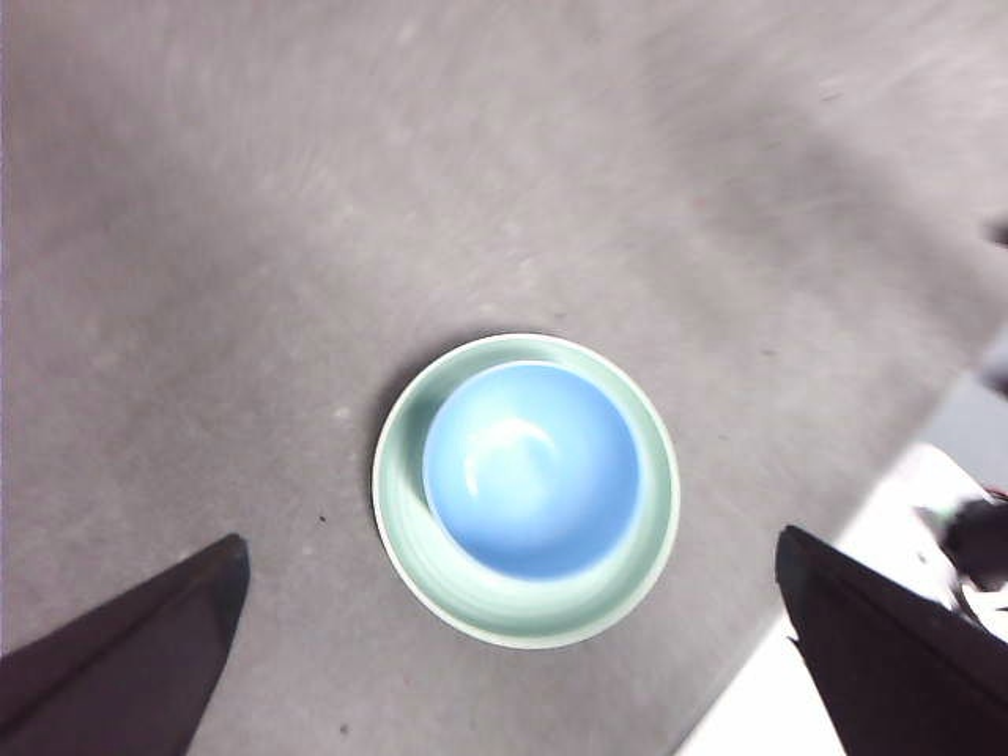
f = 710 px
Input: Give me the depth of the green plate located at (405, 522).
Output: The green plate located at (405, 522) sits about 17.7 inches away.
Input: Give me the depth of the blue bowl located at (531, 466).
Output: The blue bowl located at (531, 466) sits about 18.7 inches away.
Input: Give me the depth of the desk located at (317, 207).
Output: The desk located at (317, 207) sits about 19.9 inches away.
